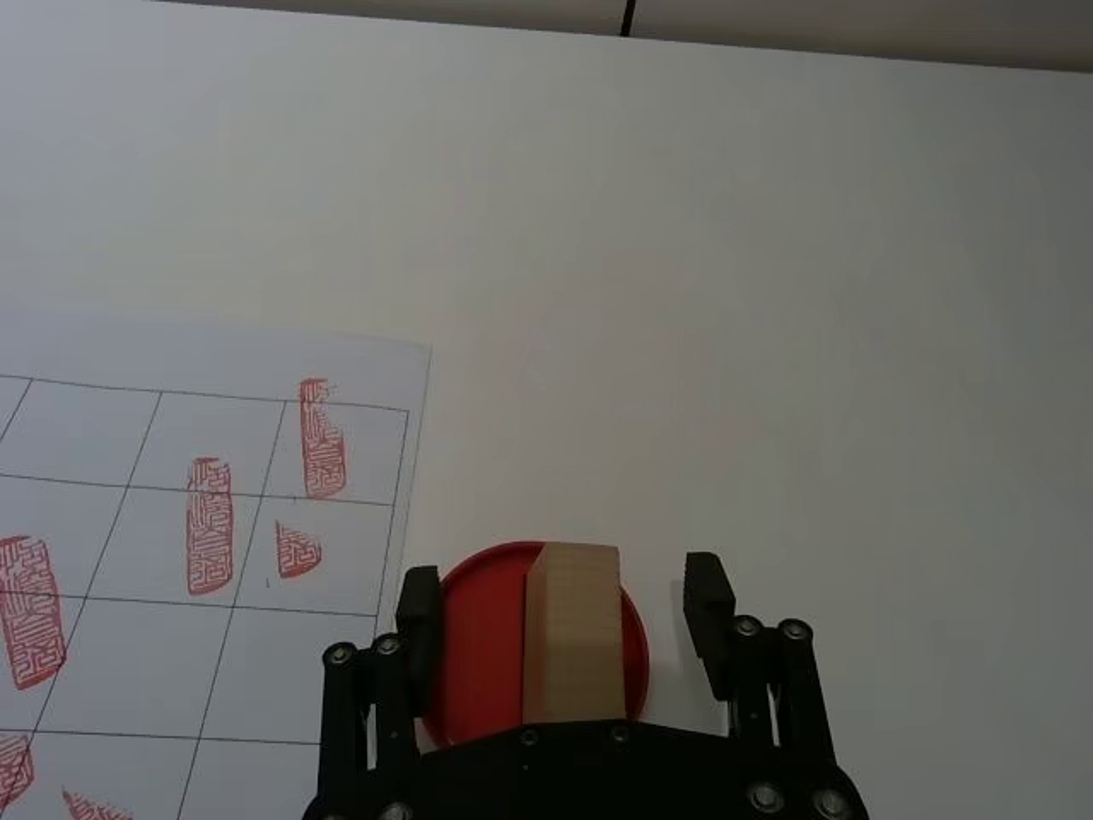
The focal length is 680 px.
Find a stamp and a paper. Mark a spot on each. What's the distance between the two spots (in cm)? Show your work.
Stamp: pixel (210, 516), depth ~ 20.5 cm
Paper: pixel (207, 479), depth ~ 21.0 cm
Offset in the image plane ~ 1.2 cm
Depth offset = 21.0 - 20.5 = 0.5 cm
Distance = sqrt(offset in the image plane**2 + depth offset**2) = sqrt(1.2**2 + 0.5**2) = 1.3 cm
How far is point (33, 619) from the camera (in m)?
0.186
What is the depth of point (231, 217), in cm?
25.5
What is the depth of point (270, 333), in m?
0.236
